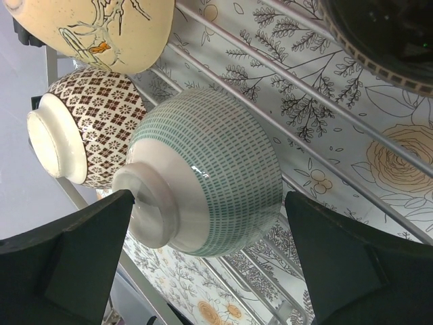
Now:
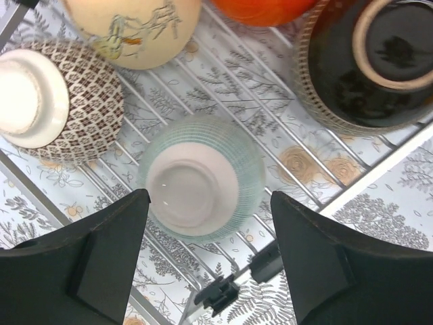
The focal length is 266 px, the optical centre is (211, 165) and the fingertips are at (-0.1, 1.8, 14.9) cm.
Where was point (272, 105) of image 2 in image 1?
[341, 61]
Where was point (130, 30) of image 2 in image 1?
[86, 38]
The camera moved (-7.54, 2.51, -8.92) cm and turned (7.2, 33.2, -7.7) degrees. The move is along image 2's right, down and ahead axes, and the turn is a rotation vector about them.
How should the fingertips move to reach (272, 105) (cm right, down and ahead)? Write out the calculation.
Same point in image 1: (341, 61)
Lens distortion: small
With the camera's turn undone = (341, 61) rotated by (-7.2, -33.2, 7.7) degrees = (185, 113)
Parallax in x = 185 - 272 = -87 px
Pixels from centre = 185 - 211 = -26 px
Depth = (focal length * move right - pixels from centre * move ahead) / parallax = (266 * (-7.54) - (-26) * (-8.92)) / (-87) = (-2005.64 - 231.92) / (-87) = -2237.56 / (-87) = 25.7 cm
Right of the camera = (x - centre x) * depth / focal length = (272 - 211) * 25.7 / 266 = 5.9 cm
Down from the camera = (y - centre y) * depth / focal length = (105 - 165) * 25.7 / 266 = -5.8 cm
From the fingertips = (right, down, depth) - fingertips = (5.9, -5.8, 25.7) - (-0.1, 1.8, 14.9) = (6.0, -7.6, 10.8) cm
If I closed now, would that point be between the fingertips? no
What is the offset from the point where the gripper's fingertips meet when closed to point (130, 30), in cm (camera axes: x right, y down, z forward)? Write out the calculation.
Same point in image 1: (86, 38)
Lens distortion: small
With the camera's turn undone = (86, 38) rotated by (-7.2, -33.2, 7.7) degrees = (-156, -25)
Parallax in x = -156 - 130 = -286 px
Pixels from centre = -156 - 211 = -367 px
Depth = (focal length * move right - pixels from centre * move ahead) / parallax = (266 * (-7.54) - (-367) * (-8.92)) / (-286) = (-2005.64 - 3273.64) / (-286) = -5279.28 / (-286) = 18.5 cm
Right of the camera = (x - centre x) * depth / focal length = (130 - 211) * 18.5 / 266 = -5.6 cm
Down from the camera = (y - centre y) * depth / focal length = (30 - 165) * 18.5 / 266 = -9.4 cm
From the fingertips = (right, down, depth) - fingertips = (-5.6, -9.4, 18.5) - (-0.1, 1.8, 14.9) = (-5.5, -11.2, 3.6) cm
If I closed now, would that point be between the fingertips? no
